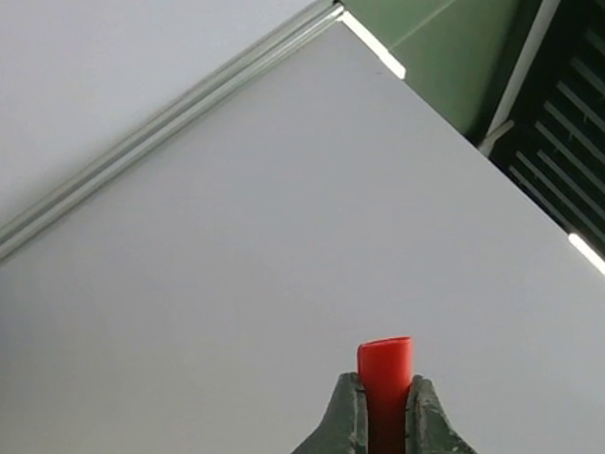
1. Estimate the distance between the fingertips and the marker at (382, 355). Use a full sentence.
The distance from the fingertips to the marker at (382, 355) is 2.0 cm.
